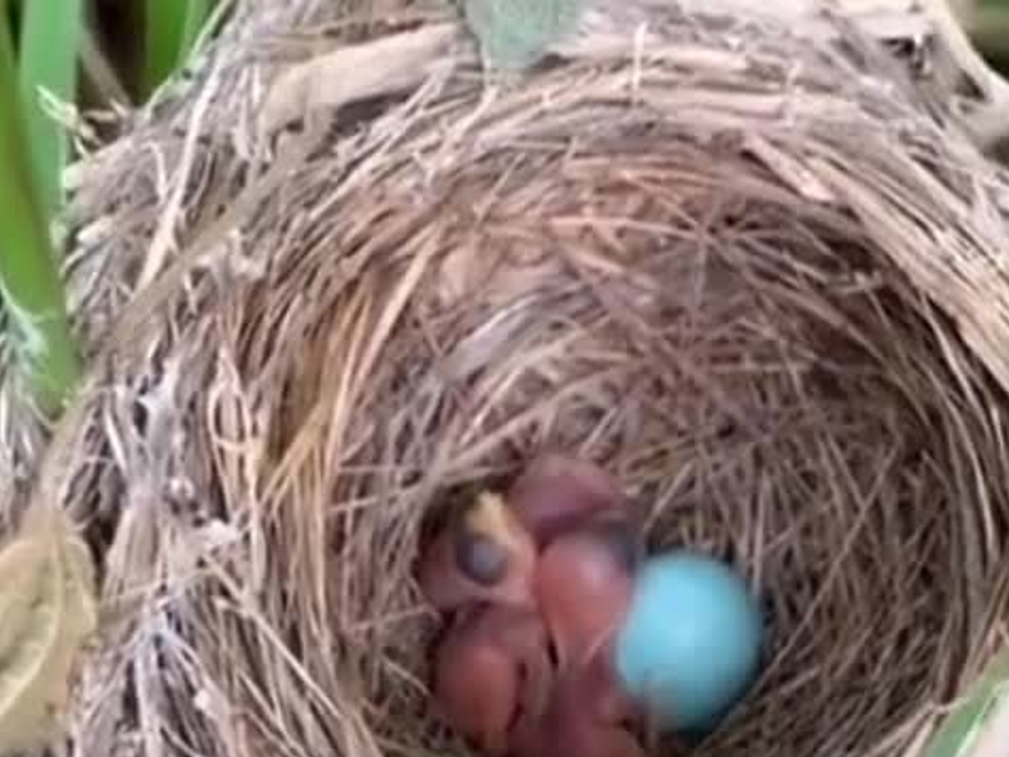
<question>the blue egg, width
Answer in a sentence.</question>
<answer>I'd estimate 14 millimeters.</answer>
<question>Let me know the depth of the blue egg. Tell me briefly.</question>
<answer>Maybe 470 millimeters.</answer>
